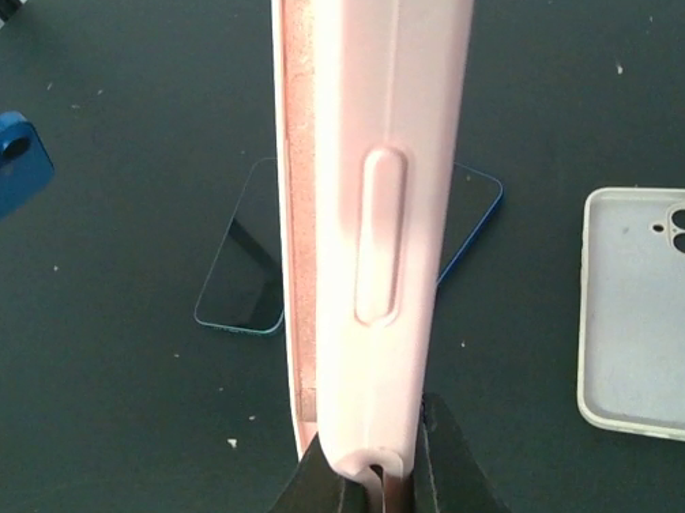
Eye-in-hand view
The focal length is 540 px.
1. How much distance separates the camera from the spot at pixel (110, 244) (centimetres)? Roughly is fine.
46 cm
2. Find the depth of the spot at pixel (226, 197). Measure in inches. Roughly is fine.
18 in
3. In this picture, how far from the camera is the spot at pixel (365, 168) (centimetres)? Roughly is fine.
4 cm
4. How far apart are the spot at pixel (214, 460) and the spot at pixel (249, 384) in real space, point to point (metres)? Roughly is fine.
0.05 m
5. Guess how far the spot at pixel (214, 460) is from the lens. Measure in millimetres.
333 mm
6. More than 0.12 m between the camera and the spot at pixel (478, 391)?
Yep
